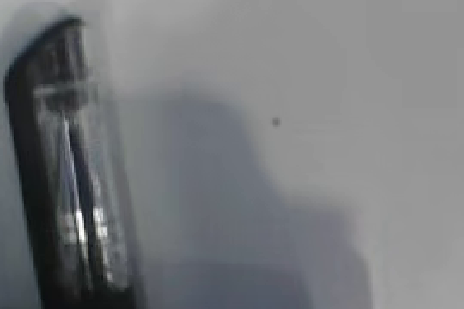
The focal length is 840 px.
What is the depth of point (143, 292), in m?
0.12
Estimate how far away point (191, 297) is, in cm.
12.4
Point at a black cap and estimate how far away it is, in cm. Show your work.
Pixel: (83, 287)
Edge pixels: (34, 272), (132, 255)
Apparent size = sqrt((132 - 34)^2 + (272 - 255)^2) = 99 px
Physical size: about 1.4 cm
Distance from the camera = focal length * physical size / apparent size = 840 * 1.4 / 99 = 11.9 cm
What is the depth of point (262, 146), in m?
0.12
